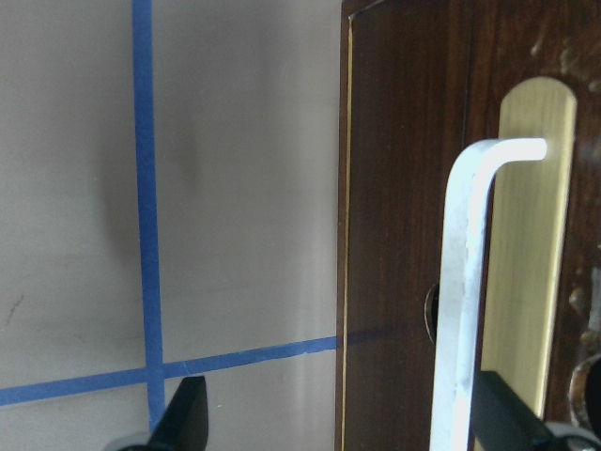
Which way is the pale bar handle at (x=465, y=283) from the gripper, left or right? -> The answer is right.
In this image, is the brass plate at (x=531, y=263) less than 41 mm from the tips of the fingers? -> No
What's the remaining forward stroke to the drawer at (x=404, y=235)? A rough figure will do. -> Around 82 mm to go.
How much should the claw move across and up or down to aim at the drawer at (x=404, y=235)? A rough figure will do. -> Slide 42 mm right and 44 mm up.
